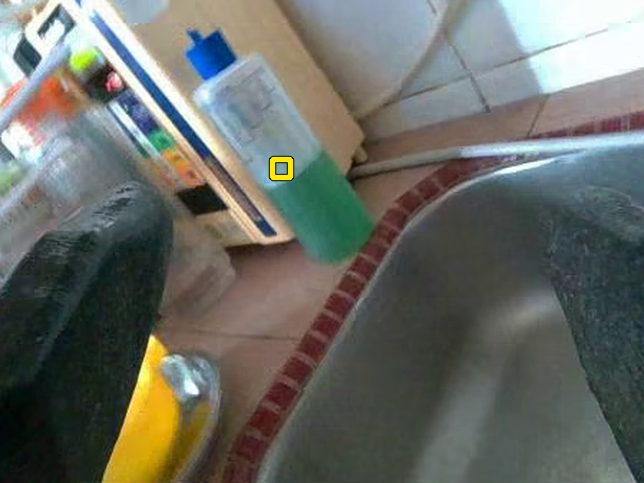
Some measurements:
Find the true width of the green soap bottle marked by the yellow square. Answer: 53 mm
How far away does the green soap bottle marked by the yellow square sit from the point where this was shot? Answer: 420 mm
